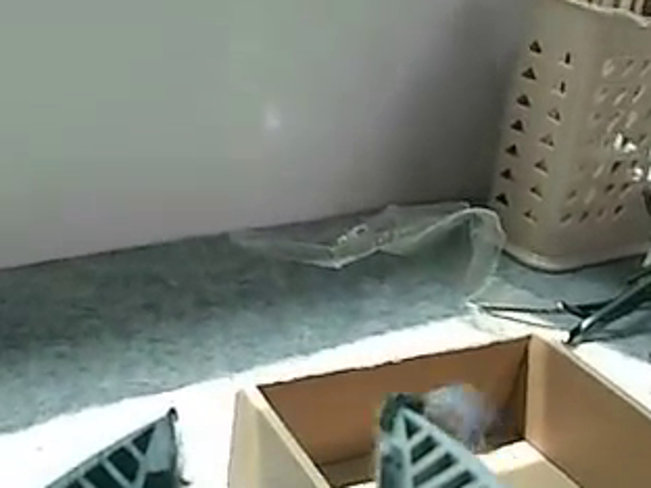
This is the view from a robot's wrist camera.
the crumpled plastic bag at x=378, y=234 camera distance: 24 in
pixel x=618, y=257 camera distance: 26 in
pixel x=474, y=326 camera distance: 21 in
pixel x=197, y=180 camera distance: 22 in
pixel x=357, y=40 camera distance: 23 in
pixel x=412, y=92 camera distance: 25 in
